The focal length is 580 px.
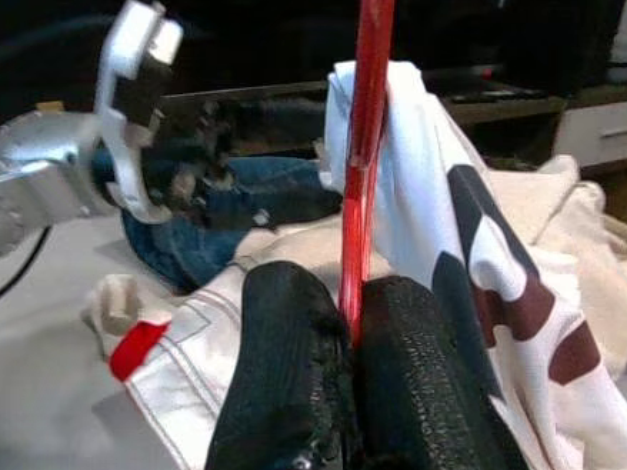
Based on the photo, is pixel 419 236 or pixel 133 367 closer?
pixel 419 236

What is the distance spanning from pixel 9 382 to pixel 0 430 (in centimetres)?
5.1

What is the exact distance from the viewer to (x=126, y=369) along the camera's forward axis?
363 millimetres

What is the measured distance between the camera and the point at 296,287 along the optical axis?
0.269 ft

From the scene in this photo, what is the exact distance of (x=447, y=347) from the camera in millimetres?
71

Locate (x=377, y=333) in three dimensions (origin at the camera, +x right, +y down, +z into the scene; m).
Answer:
(0.008, 0.013, 0.074)

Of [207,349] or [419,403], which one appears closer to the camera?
[419,403]

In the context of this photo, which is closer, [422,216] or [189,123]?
[422,216]

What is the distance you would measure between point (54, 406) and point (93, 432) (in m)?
0.041

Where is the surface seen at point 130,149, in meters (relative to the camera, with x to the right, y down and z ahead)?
(-0.092, -0.043, 0.289)

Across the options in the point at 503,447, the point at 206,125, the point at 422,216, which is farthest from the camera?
the point at 206,125

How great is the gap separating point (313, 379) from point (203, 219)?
0.266m

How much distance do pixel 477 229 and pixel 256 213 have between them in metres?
0.141

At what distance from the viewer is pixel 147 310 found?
16.12 inches

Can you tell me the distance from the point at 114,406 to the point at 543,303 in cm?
29.4

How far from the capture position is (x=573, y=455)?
0.787 ft

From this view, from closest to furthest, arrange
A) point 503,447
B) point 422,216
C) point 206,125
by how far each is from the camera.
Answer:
point 503,447 < point 422,216 < point 206,125

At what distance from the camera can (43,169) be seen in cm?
30.2

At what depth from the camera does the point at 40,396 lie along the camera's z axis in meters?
0.398

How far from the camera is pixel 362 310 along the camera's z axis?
3.23 inches

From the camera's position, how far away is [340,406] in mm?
64

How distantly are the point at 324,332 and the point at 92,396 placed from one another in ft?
1.227

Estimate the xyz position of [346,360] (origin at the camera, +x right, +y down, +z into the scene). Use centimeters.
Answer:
(0.4, 1.5, 7.1)
